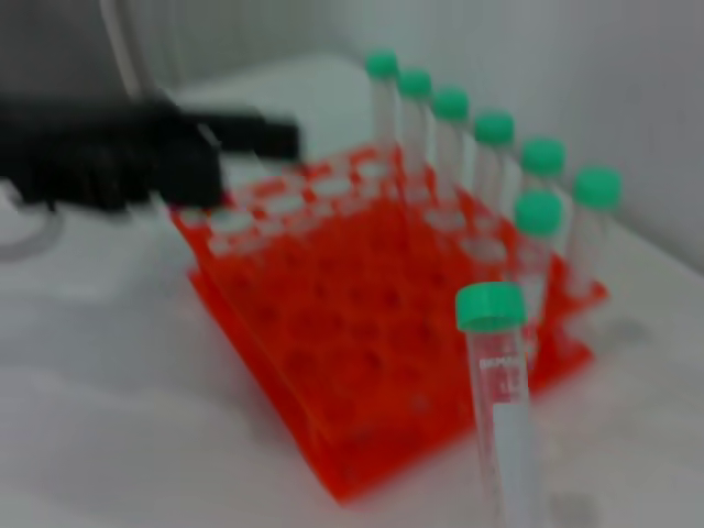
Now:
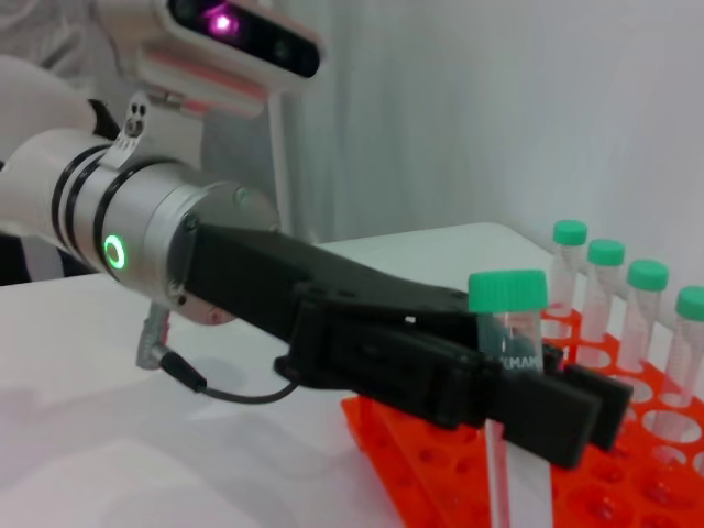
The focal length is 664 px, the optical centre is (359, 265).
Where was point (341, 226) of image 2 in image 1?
[185, 70]
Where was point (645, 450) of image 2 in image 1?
[455, 271]
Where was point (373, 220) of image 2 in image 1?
[215, 61]
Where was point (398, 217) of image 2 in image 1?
[240, 55]
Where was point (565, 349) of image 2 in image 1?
[390, 184]
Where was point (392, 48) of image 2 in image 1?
out of view
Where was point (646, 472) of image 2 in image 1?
hidden
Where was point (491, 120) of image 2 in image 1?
out of view
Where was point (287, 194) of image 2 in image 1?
[121, 39]
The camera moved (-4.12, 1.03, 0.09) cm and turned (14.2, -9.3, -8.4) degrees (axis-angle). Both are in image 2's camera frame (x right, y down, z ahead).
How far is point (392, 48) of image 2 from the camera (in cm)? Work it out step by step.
Match in image 1: out of view, so can't triangulate
Estimated depth ≈ 95.8 cm
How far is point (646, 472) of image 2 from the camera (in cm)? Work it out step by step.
Match in image 1: hidden, so can't triangulate
Estimated depth ≈ 32.6 cm
